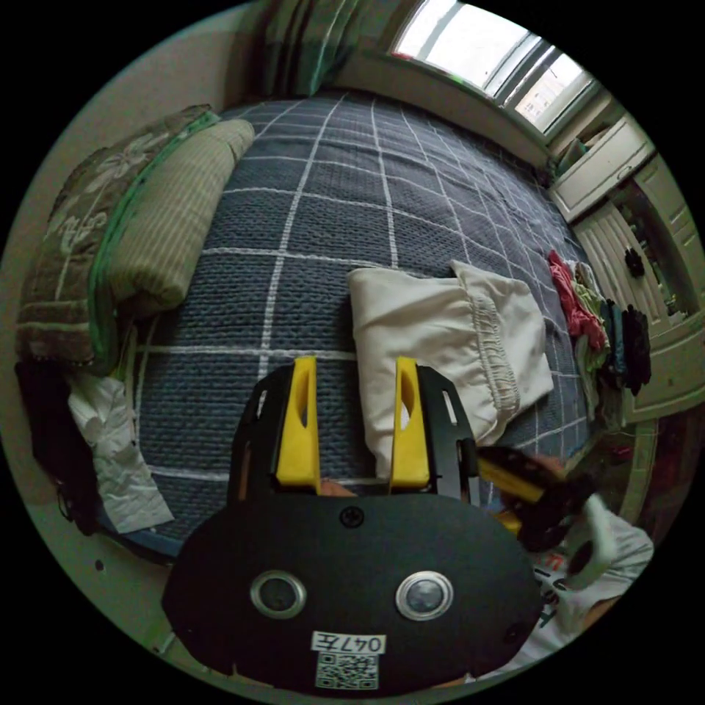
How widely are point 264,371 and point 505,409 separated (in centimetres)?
37.5

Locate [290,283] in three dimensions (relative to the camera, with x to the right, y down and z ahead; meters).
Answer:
(-0.093, -0.109, 0.281)

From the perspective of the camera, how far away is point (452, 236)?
400 millimetres

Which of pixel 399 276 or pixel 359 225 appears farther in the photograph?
pixel 359 225

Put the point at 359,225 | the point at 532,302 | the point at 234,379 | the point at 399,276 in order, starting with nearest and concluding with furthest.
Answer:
the point at 234,379 < the point at 399,276 < the point at 359,225 < the point at 532,302

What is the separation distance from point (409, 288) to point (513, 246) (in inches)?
22.69

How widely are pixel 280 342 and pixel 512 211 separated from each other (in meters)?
1.084

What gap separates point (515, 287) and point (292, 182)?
1.835 feet

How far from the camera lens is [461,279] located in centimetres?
34.2

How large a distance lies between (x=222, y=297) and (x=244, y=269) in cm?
5.4

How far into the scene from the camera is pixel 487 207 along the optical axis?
1.701 ft

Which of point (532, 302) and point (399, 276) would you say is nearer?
point (399, 276)

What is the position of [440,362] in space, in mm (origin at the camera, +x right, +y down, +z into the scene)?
(127, 5, 289)

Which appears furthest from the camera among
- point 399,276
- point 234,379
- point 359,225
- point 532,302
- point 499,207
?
point 499,207

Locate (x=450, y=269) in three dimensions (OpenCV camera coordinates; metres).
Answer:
(0.190, -0.176, 0.364)

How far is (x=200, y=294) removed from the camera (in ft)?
0.802

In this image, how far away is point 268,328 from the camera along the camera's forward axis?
0.857ft

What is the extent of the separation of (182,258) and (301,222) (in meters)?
0.212

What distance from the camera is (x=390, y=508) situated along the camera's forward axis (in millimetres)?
49

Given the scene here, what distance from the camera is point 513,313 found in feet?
1.250

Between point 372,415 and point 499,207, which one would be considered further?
point 499,207

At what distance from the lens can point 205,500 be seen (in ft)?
0.621

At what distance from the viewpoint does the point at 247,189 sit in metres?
0.299
